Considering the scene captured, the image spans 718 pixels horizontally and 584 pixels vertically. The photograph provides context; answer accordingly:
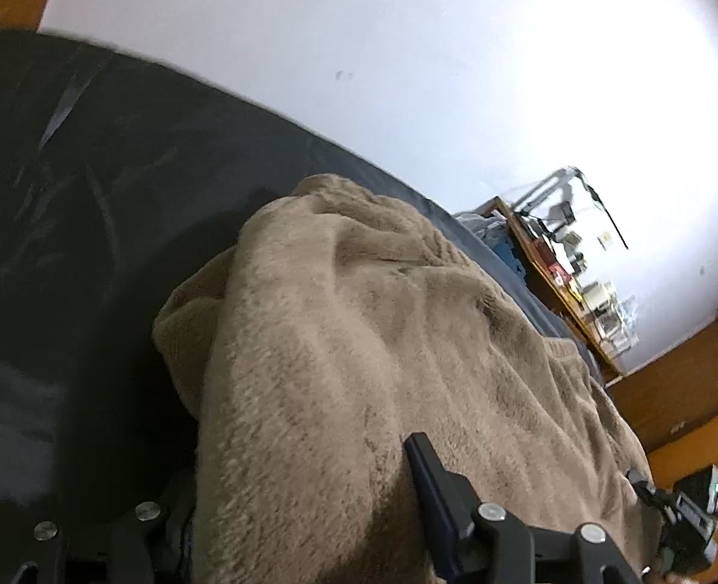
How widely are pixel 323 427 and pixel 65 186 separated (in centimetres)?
14.2

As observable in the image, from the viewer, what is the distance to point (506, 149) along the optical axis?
149.9cm

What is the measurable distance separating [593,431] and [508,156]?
1.545 m

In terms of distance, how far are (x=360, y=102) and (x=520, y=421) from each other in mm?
1409

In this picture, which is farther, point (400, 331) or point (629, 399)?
point (629, 399)

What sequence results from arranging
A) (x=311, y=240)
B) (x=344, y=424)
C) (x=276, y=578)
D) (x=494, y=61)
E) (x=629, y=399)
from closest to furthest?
(x=276, y=578)
(x=344, y=424)
(x=311, y=240)
(x=494, y=61)
(x=629, y=399)

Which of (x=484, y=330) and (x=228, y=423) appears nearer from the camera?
(x=228, y=423)

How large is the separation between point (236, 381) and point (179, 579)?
4.9 cm

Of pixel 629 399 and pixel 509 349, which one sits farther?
pixel 629 399

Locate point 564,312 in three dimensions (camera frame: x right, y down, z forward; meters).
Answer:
(1.011, 0.068, 1.595)

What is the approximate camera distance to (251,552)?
0.198ft

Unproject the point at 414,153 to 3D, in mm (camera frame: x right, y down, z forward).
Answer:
(249, -603, 1506)

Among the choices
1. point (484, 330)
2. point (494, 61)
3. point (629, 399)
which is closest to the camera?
point (484, 330)

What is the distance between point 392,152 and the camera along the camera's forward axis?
58.74 inches

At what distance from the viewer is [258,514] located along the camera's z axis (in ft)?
0.218

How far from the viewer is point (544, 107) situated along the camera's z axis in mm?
1341

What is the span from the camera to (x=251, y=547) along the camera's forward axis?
0.061m

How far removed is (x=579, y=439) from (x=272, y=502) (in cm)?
27.2

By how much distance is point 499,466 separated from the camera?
149 mm

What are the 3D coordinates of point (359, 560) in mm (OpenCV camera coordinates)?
(2, 64, 71)

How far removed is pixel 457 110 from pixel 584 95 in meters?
0.654

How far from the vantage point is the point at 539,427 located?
0.193 metres

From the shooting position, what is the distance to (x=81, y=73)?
0.149 meters
